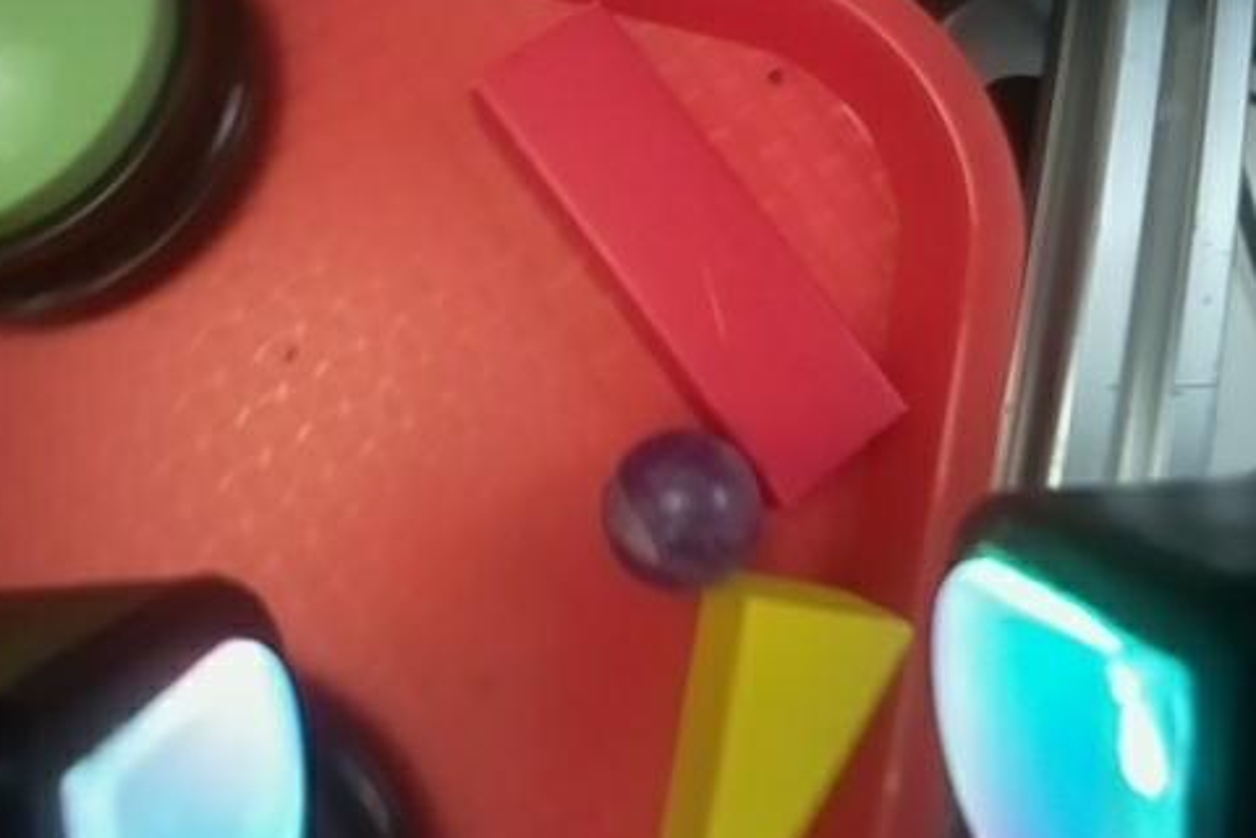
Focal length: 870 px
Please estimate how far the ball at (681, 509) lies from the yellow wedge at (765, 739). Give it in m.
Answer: 0.036 m.
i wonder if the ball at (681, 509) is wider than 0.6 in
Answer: Yes.
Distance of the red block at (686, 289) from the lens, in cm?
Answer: 15.0 cm.
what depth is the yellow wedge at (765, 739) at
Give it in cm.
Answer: 12.5 cm.
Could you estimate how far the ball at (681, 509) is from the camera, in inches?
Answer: 5.3 in.
